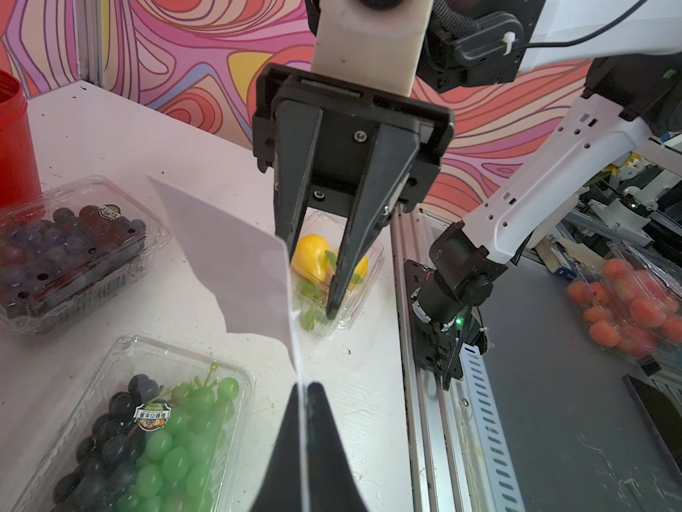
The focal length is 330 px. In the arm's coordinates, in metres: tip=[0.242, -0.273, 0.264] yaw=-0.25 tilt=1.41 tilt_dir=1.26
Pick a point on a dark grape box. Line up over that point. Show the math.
Dark grape box: at (143, 451)
Spot straight below the gripper: below the image
Error right in the image ≈ -0.057 m
Error up in the image ≈ 0.049 m
Image right, in the arm's axes = (cos(yaw), sin(yaw)) = (cos(-0.25), sin(-0.25)) = (0.969, -0.247)
Image up, in the arm's axes = (-sin(yaw), cos(yaw)) = (0.247, 0.969)
Move = error right · image right + error up · image up = -0.057 · (0.969, -0.247) + 0.049 · (0.247, 0.969) = (-0.043, 0.062) m
Goal = tip + move = (0.242, -0.273) + (-0.043, 0.062) = (0.199, -0.211) m
Length of the move = √((-0.043)² + 0.062²) = 0.075 m
Lined up before moving (within 0.02 m)? 0.075 ≥ 0.02, so no
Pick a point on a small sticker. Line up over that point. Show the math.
Small sticker: at (153, 414)
Spot straight below the gripper: below the image
Error right in the image ≈ -0.059 m
Error up in the image ≈ 0.072 m
Image right, in the arm's axes = (cos(yaw), sin(yaw)) = (cos(-0.25), sin(-0.25)) = (0.969, -0.247)
Image up, in the arm's axes = (-sin(yaw), cos(yaw)) = (0.247, 0.969)
Move = error right · image right + error up · image up = -0.059 · (0.969, -0.247) + 0.072 · (0.247, 0.969) = (-0.039, 0.084) m
Goal = tip + move = (0.242, -0.273) + (-0.039, 0.084) = (0.203, -0.189) m
Length of the move = √((-0.039)² + 0.084²) = 0.093 m
Lined up before moving (within 0.02 m)? 0.093 ≥ 0.02, so no
